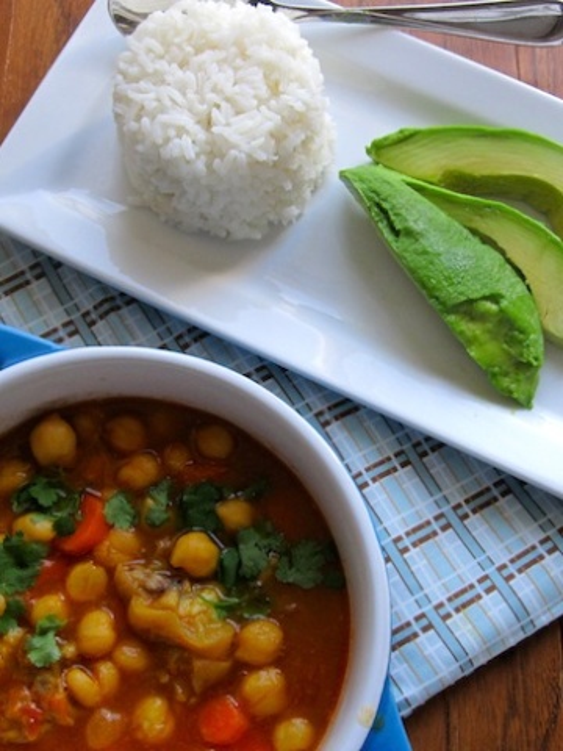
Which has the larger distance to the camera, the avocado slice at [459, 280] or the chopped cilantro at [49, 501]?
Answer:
the avocado slice
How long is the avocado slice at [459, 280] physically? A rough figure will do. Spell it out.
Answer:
eight centimetres
